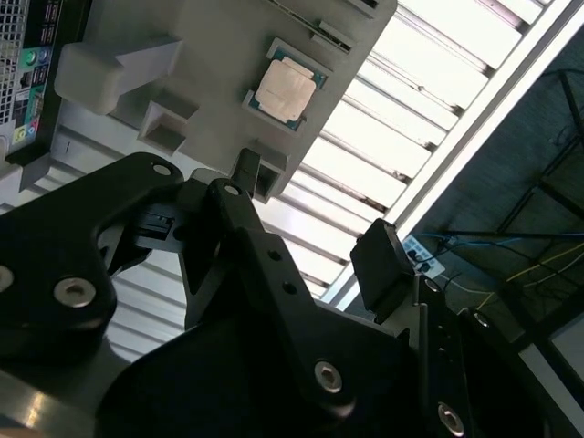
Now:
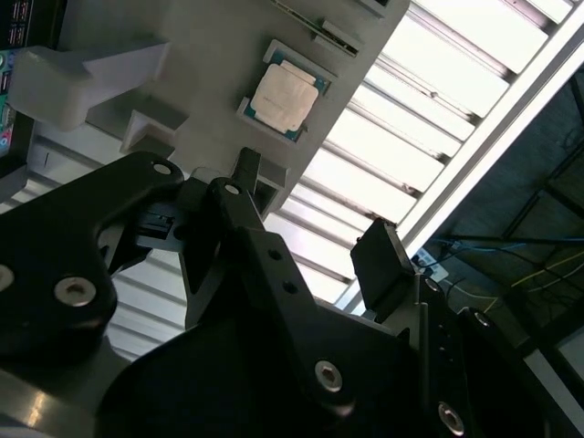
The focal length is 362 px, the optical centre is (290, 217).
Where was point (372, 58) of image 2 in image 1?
[364, 55]
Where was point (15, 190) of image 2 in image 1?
[38, 176]
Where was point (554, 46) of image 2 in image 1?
[528, 43]
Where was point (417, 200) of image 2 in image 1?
[407, 185]
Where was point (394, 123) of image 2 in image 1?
[385, 114]
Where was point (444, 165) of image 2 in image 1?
[431, 153]
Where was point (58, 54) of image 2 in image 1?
[95, 48]
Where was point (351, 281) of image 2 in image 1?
[347, 263]
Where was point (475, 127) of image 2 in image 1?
[459, 118]
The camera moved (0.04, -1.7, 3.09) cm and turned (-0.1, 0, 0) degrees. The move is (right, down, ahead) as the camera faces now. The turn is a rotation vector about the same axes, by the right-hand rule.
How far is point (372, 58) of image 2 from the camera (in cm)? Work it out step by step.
Same point in image 1: (364, 55)
Lens distortion: small
Without the rotation = (364, 55) rotated by (0.1, 0, 0) degrees = (364, 54)
Parallax in x = 364 - 372 = -8 px, too small to triangulate
Depth: about 27.5 cm
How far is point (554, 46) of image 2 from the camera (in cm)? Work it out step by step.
Same point in image 1: (528, 43)
Lens distortion: small
Without the rotation = (528, 43) rotated by (0.1, 0, 0) degrees = (528, 42)
Parallax in x = 528 - 554 = -26 px
Pixels from centre = 528 - 290 = 238 px
Depth = (focal length * move right - pixels from centre * move ahead) / parallax = (362 * 0.04 - 238 * 3.09) / (-26) = (14.48 - 735.42) / (-26) = -720.94 / (-26) = 27.7 cm
